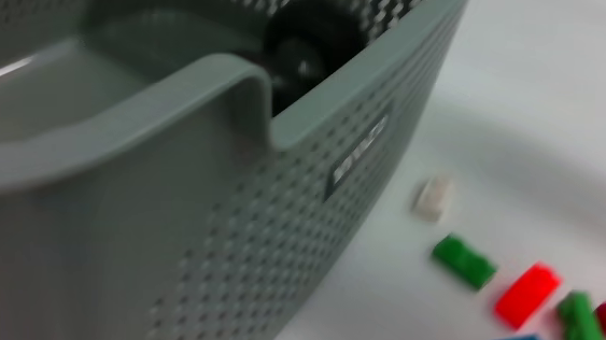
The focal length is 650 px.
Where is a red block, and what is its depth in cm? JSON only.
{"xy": [538, 282], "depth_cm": 33.7}
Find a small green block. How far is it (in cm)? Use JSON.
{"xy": [452, 253], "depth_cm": 35.5}
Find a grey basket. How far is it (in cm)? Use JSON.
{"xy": [149, 223], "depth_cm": 14.9}
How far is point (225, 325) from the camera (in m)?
0.224
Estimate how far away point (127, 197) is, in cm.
13.7
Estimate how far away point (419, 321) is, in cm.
32.9
